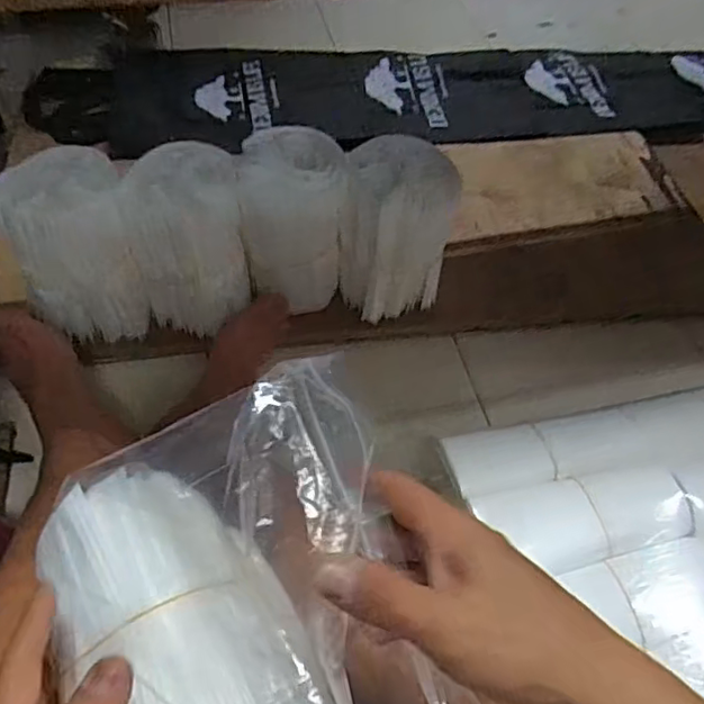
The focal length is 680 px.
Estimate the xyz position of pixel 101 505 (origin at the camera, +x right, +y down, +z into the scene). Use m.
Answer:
(-0.141, 0.087, 0.381)

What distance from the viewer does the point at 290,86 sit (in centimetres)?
114.3

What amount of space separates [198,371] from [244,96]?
0.580m

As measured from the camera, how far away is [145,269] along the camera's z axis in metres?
0.707

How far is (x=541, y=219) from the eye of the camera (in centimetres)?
96.2

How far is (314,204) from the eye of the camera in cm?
71.2

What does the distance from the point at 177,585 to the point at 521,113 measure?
1.018 m

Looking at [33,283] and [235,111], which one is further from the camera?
[235,111]

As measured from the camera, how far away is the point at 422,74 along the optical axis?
1.162 m

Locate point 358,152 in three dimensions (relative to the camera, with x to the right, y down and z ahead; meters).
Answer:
(0.007, -0.219, 0.746)

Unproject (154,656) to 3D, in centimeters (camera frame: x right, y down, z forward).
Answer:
(-9.8, 15.1, 33.6)

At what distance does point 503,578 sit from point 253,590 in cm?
15.0

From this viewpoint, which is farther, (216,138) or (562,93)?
(562,93)

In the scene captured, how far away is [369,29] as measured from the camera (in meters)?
1.391

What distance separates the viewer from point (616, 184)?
3.375 ft

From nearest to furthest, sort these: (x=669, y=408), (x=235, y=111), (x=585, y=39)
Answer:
(x=669, y=408), (x=235, y=111), (x=585, y=39)

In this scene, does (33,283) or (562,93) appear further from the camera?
(562,93)

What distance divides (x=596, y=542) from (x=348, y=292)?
408mm

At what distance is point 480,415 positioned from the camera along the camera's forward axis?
2.507 feet

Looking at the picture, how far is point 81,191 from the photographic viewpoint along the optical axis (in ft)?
2.173

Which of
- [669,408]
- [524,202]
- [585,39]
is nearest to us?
[669,408]

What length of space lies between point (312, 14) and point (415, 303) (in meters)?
0.842

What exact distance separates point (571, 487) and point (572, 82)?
0.885 m
